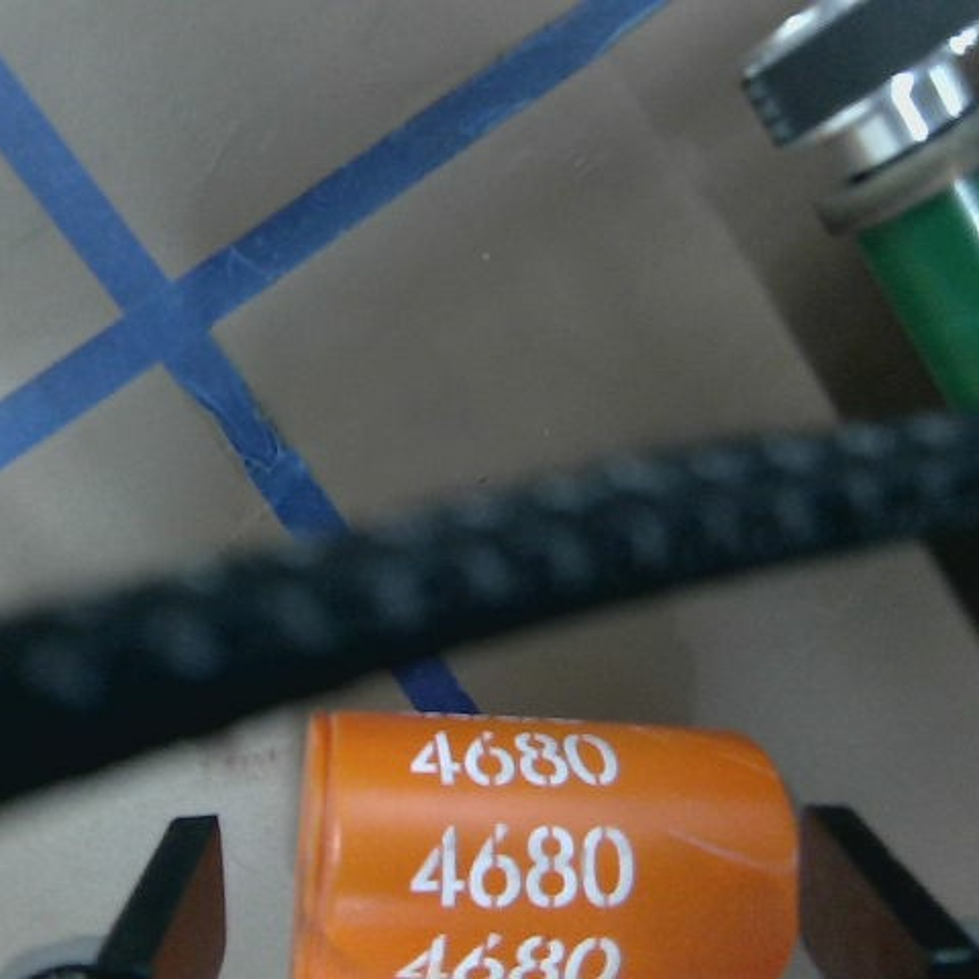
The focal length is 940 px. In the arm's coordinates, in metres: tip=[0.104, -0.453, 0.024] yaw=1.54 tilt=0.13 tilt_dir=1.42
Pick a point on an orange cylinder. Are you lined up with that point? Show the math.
Orange cylinder: at (480, 847)
Going straight down, the gripper lands at: (502, 831)
Offset right in the picture ≈ -0.009 m
Offset up in the picture ≈ 0.013 m
Picture right, in the arm's axes = (cos(yaw), sin(yaw)) = (cos(1.54), sin(1.54)) = (0.031, 1.000)
Picture up, in the arm's axes = (-sin(yaw), cos(yaw)) = (-1.000, 0.031)
Move = offset right × picture right + offset up × picture up = -0.009 × (0.031, 1.000) + 0.013 × (-1.000, 0.031) = (-0.013, -0.009) m
Goal = tip + move = (0.104, -0.453) + (-0.013, -0.009) = (0.091, -0.462) m
Distance to move = √((-0.013)² + (-0.009)²) = 0.016 m
Lined up (within 0.02 m)? 0.016 < 0.02, so yes
